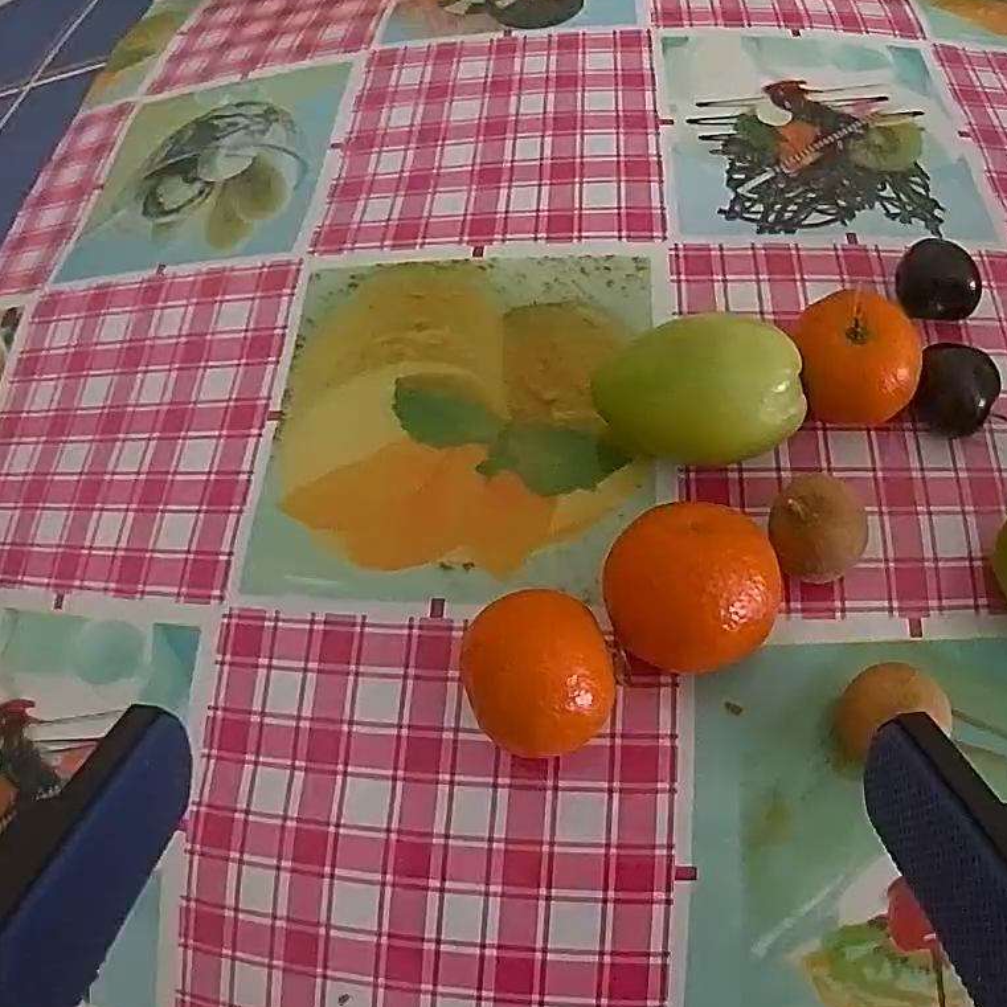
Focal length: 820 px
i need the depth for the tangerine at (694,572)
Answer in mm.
Somewhere near 165 mm.
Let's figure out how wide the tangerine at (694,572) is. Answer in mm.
38 mm or so.
